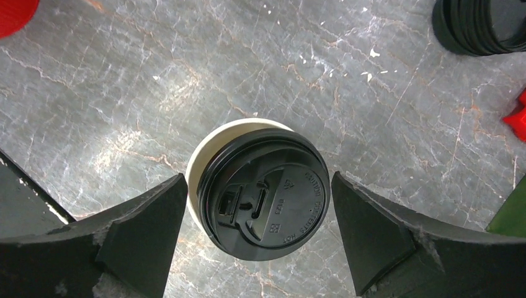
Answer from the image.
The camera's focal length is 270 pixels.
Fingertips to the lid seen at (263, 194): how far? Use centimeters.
The gap is 1.3 centimeters.
